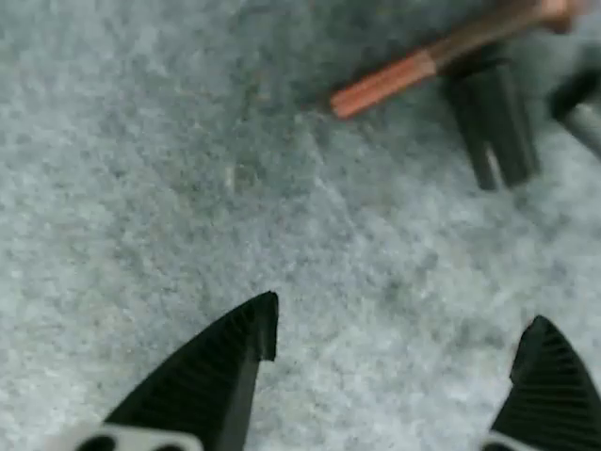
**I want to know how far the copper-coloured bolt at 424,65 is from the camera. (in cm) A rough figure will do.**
12

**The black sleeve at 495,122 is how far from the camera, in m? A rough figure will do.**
0.12

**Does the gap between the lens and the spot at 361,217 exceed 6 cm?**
yep

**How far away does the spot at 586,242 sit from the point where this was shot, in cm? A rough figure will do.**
15

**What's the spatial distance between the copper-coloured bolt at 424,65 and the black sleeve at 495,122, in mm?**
27

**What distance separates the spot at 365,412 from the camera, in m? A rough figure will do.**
0.16

